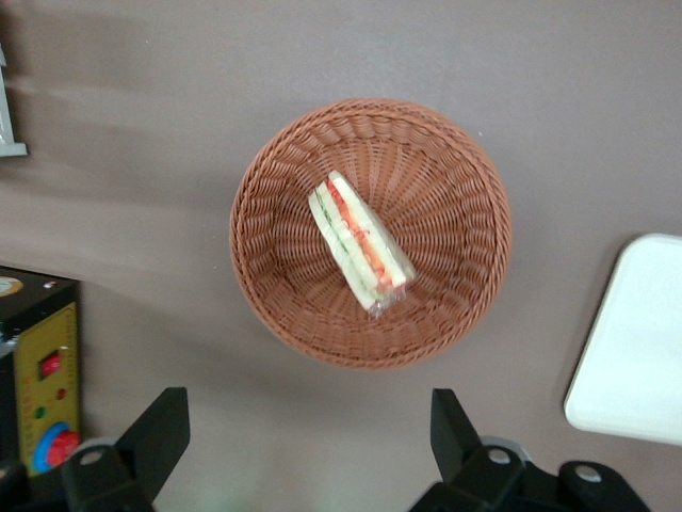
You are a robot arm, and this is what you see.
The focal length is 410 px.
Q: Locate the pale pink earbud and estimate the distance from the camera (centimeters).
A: No pale pink earbud in view
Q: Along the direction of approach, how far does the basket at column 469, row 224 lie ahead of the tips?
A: 30.6 cm
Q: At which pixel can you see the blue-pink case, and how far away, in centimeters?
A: Blue-pink case not visible
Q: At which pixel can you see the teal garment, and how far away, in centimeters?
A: Can't see any teal garment
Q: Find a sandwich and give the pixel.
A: column 360, row 241
